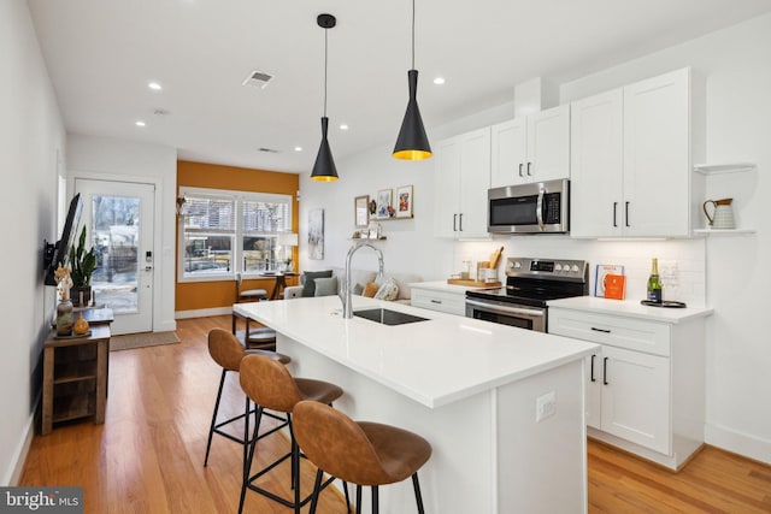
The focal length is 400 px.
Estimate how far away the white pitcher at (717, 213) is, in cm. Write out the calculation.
Edges: (703, 213), (734, 213)
Real size ~ 19.9 cm
Apparent size = 734 - 703 = 31 px
Distance = focal length * real size / apparent size = 400 * 19.9 / 31 = 256.8 cm
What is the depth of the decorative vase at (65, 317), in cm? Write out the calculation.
Edges: (64, 300), (65, 335)
Real size ~ 27.2 cm
Apparent size = sqrt((65 - 64)**2 + (335 - 300)**2) = 35 px
Distance = focal length * real size / apparent size = 400 * 27.2 / 35 = 310.9 cm
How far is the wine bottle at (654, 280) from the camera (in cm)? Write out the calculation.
Edges: (654, 257), (654, 302)
Real size ~ 32.4 cm
Apparent size = 302 - 257 = 45 px
Distance = focal length * real size / apparent size = 400 * 32.4 / 45 = 288.0 cm
